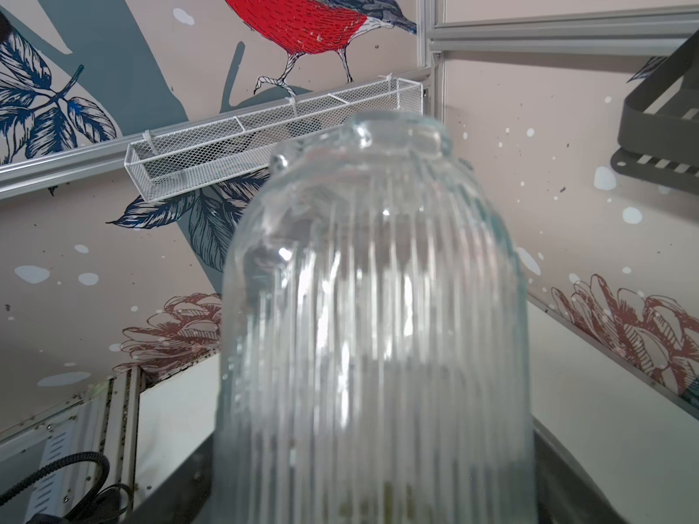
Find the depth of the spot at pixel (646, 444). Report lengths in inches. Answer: around 14.2 in
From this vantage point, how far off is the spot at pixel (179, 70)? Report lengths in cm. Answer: around 44.1 cm
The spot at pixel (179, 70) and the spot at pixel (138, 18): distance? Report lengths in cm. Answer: around 6.3 cm
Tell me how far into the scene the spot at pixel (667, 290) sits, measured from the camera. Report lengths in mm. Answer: around 382 mm
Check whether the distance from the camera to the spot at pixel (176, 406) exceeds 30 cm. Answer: yes
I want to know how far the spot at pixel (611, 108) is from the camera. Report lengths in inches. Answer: around 14.4 in
